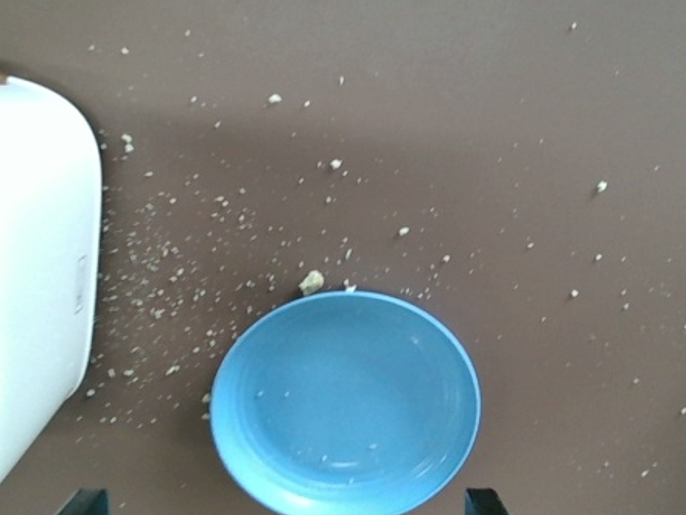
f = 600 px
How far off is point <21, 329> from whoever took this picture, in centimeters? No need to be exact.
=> 30
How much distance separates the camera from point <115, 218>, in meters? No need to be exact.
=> 0.41
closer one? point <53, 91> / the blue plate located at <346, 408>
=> point <53, 91>
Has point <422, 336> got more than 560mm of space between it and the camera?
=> No.
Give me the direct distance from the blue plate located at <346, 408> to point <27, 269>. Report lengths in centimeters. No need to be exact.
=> 25
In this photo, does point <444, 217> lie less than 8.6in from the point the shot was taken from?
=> No.
